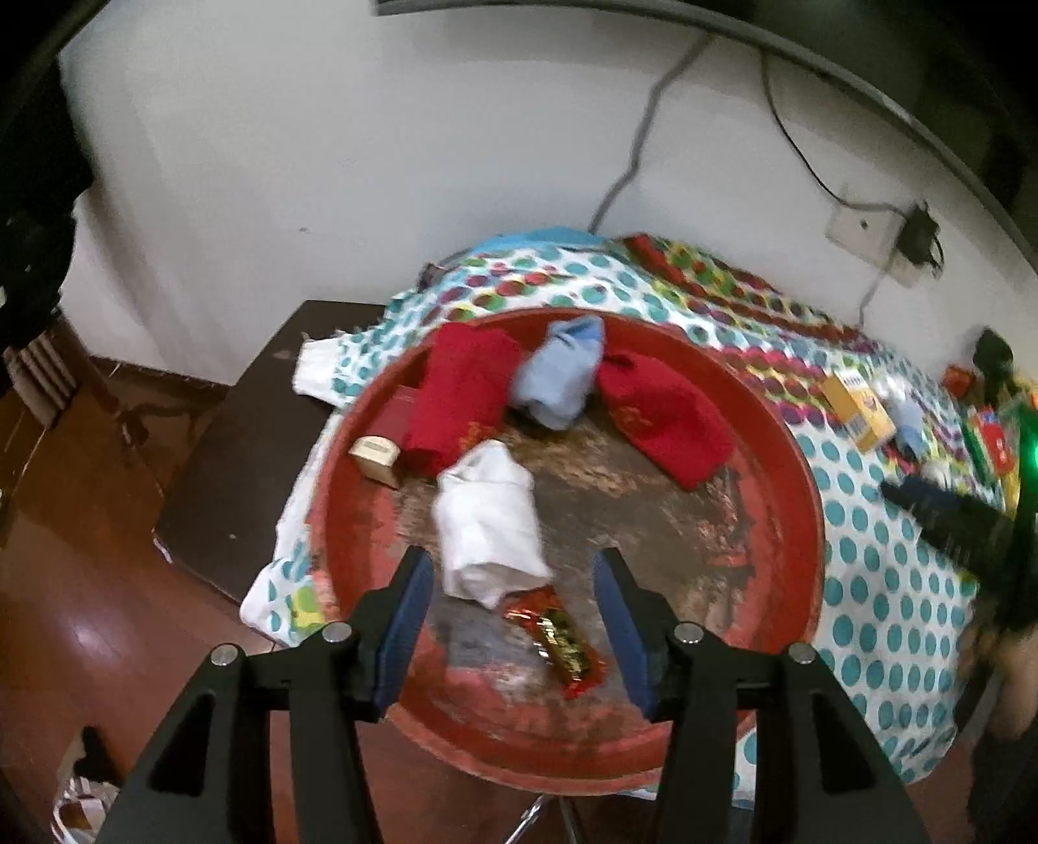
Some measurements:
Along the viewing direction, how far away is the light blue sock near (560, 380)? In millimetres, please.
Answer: Close to 249 millimetres.
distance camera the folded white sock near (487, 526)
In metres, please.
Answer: It's roughly 0.184 metres from the lens.
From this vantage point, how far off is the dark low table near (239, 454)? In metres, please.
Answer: I'd estimate 0.432 metres.
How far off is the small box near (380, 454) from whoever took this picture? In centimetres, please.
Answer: The depth is 23.0 centimetres.
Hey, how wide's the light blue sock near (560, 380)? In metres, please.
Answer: It's about 0.046 metres across.
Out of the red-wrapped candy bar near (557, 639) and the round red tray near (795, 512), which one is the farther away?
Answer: The round red tray, it's more distant.
